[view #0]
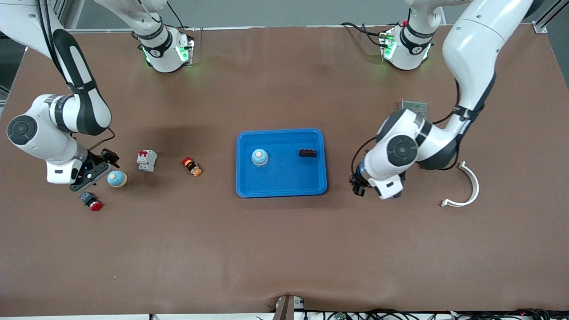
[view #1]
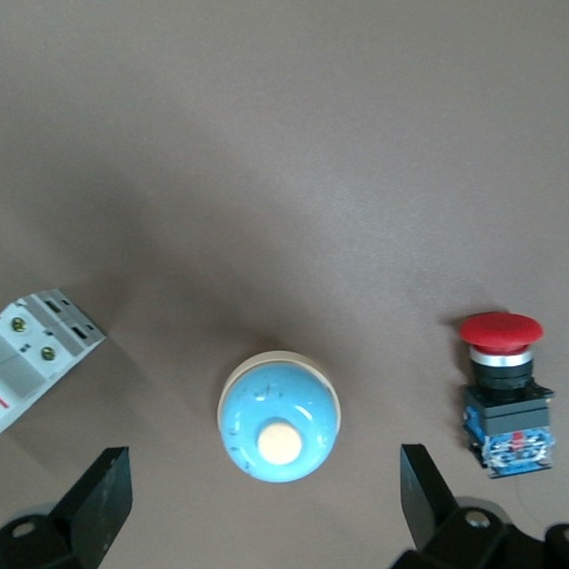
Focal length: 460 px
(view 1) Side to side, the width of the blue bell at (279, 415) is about 6.4 cm.
